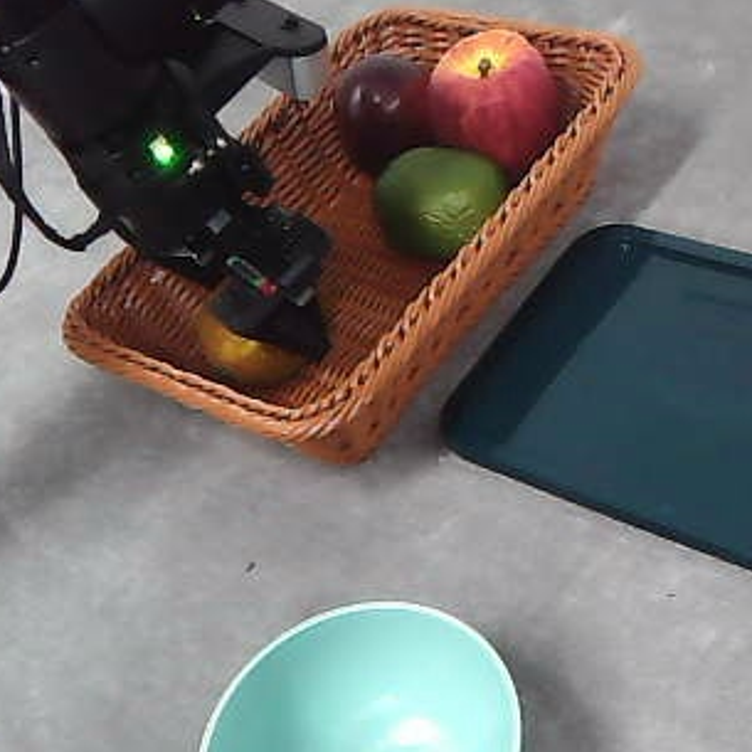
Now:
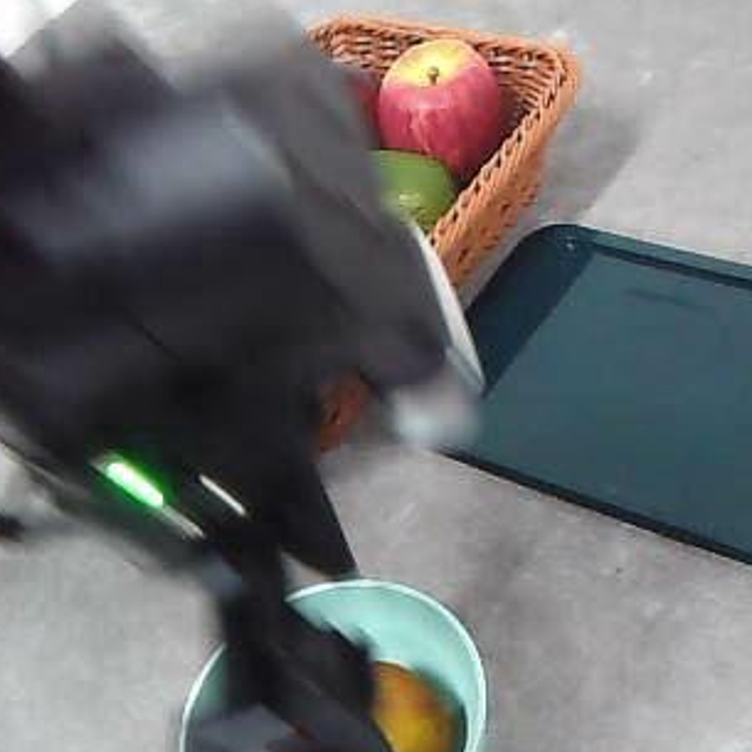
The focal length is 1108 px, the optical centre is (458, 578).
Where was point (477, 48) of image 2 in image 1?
[531, 39]
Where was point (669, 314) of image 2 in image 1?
[730, 321]
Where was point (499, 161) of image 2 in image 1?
[552, 158]
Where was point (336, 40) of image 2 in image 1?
[385, 32]
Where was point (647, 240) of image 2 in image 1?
[707, 241]
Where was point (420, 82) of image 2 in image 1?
[470, 75]
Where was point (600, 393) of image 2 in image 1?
[654, 404]
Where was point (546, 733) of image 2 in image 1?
out of view
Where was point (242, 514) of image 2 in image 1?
moved
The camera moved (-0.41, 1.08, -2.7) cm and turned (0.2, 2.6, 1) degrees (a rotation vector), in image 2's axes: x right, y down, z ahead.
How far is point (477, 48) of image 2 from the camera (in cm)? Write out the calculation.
Same point in image 1: (531, 39)
Lens distortion: small
Corrected for the turn = (531, 39) rotated by (-0.2, -2.6, -1) degrees = (471, 44)
Disparity in x = 471 - 477 = -6 px, too small to triangulate
Estimated depth ~ 62.9 cm
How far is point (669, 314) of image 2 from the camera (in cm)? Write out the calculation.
Same point in image 1: (730, 321)
Lens distortion: small
Corrected for the turn = (730, 321) rotated by (-0.2, -2.6, -1) degrees = (673, 323)
Disparity in y = 323 - 314 = 9 px, too small to triangulate
Estimated depth ~ 56.4 cm
